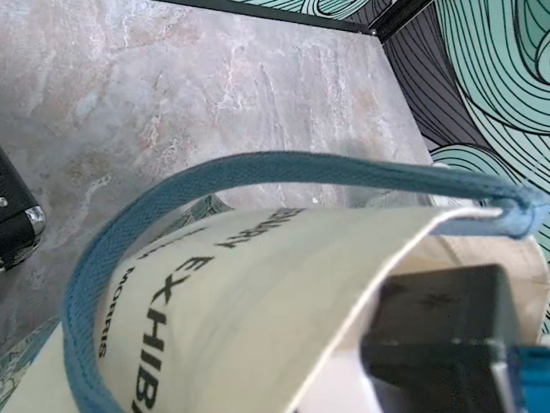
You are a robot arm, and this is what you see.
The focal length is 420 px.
Which has the lower depth value, pixel (469, 14) or pixel (349, 120)?
Answer: pixel (349, 120)
Which has the lower depth value, pixel (448, 367) or pixel (352, 137)?
Answer: pixel (448, 367)
Which has the lower depth value, pixel (113, 23) or pixel (439, 345)?
Answer: pixel (439, 345)
At what distance from the camera does pixel (546, 355) appear in centimeters? Round it.
Answer: 11 centimeters
